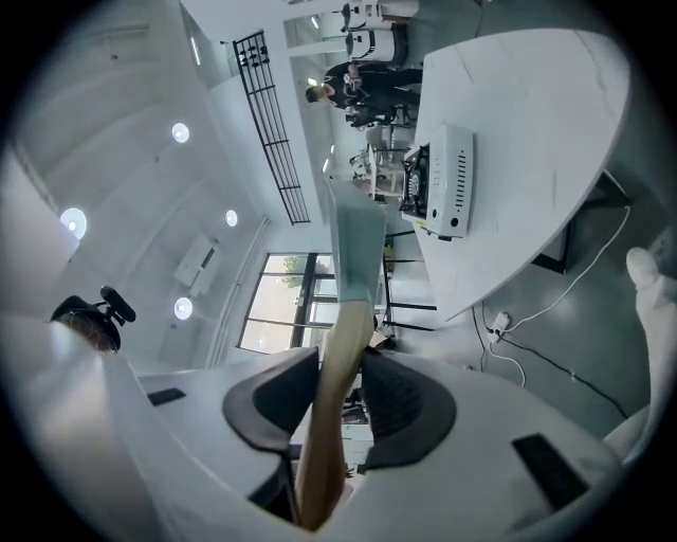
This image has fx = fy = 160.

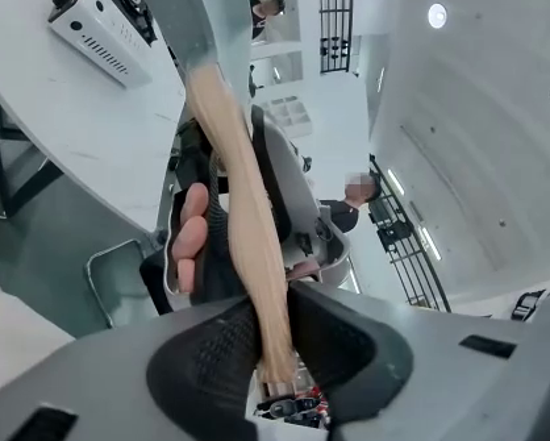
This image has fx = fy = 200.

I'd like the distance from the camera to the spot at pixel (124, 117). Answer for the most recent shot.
From where the picture was taken, the spot at pixel (124, 117) is about 1.2 feet away.

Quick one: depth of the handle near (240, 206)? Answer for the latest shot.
The camera sees the handle near (240, 206) at a depth of 0.3 feet.

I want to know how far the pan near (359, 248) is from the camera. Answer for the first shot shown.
The pan near (359, 248) is at a depth of 0.3 feet.

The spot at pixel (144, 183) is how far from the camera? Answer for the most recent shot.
From the lens, the spot at pixel (144, 183) is about 1.4 feet away.

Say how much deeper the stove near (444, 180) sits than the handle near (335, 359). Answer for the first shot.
Along the optical axis, the stove near (444, 180) lies beyond the handle near (335, 359) by 0.7 feet.

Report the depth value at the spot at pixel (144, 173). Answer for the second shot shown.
Seen from the camera, the spot at pixel (144, 173) lies at a depth of 1.5 feet.

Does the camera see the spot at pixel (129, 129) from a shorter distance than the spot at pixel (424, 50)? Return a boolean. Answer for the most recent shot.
true

